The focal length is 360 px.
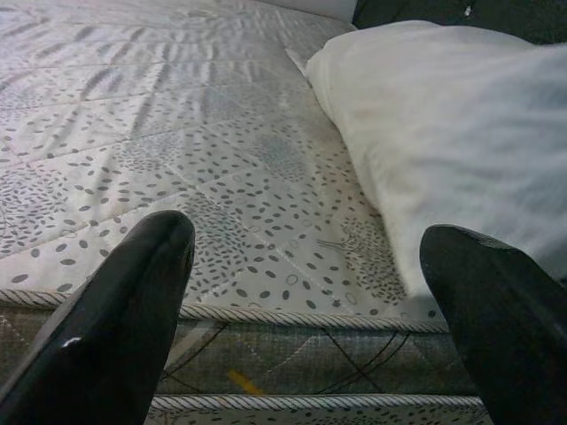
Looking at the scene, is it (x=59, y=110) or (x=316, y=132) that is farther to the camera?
(x=316, y=132)

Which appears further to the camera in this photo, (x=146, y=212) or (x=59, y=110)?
(x=59, y=110)

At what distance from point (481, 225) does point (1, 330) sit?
320mm

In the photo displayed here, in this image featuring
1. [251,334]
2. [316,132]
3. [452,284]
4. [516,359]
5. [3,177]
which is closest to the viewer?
[516,359]

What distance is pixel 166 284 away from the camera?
0.258ft

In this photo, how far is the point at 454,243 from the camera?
88 mm

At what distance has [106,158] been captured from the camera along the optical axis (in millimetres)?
349

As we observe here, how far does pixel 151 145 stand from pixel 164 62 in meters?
0.282

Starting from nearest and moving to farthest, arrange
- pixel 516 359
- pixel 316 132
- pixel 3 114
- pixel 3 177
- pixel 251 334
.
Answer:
pixel 516 359, pixel 251 334, pixel 3 177, pixel 3 114, pixel 316 132

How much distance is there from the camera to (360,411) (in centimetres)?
29.3

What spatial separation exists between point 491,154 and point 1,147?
0.415m

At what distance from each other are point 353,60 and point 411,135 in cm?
23.8

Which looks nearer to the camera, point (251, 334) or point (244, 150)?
point (251, 334)

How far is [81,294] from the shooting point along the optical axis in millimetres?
64

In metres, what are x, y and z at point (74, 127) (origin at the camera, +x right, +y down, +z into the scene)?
(-0.224, -0.088, 0.378)

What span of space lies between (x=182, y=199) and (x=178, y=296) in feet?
0.823

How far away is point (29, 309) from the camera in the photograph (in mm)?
220

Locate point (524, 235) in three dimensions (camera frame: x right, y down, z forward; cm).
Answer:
(16.3, 1.7, 24.9)

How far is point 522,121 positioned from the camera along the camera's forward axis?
0.881ft

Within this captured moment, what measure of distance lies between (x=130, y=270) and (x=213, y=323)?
188 millimetres

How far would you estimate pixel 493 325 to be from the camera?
71 millimetres

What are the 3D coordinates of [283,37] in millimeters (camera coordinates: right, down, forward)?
(-13, -463, 960)

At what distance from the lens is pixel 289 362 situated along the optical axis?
25.8 cm
